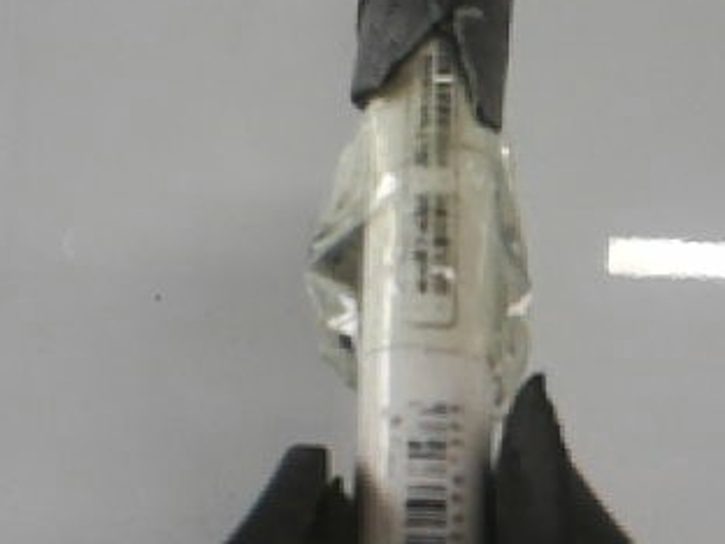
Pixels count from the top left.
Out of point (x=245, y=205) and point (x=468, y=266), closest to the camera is point (x=468, y=266).
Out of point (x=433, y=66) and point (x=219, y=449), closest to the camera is point (x=433, y=66).
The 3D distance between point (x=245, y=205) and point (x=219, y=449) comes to 4.8 cm.
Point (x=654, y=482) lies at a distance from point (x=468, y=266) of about 11.2 cm.
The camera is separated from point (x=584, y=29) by 21.8 cm.
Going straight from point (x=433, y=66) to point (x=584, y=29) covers 10.6 cm.
